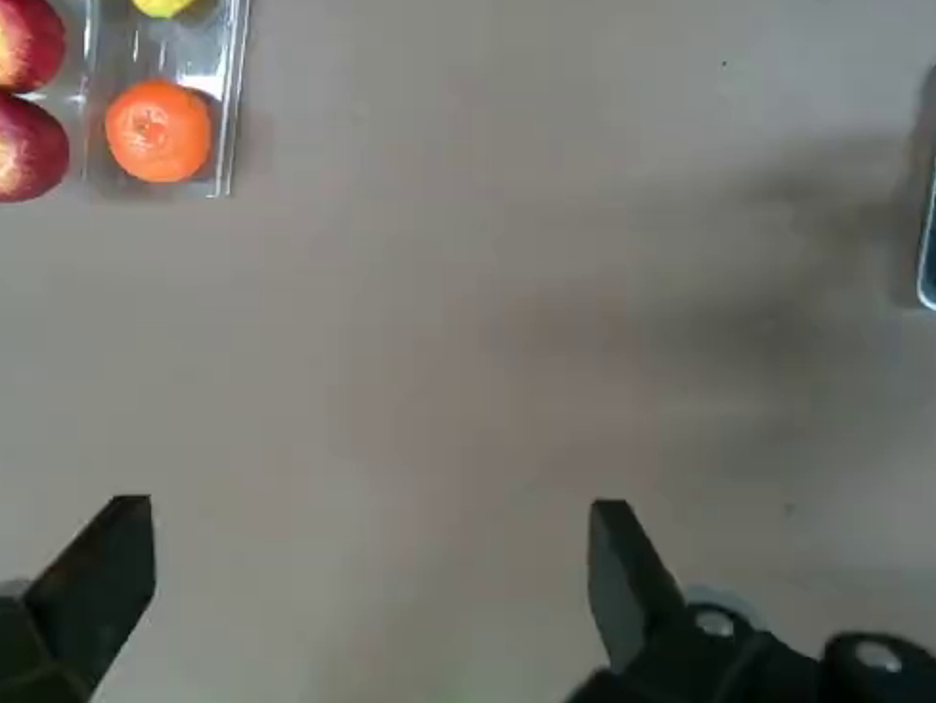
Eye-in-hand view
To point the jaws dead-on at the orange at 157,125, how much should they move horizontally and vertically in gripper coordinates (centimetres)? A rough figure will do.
18 centimetres to the left, 10 centimetres up.
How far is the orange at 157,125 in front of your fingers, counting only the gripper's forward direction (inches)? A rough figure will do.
15 inches.
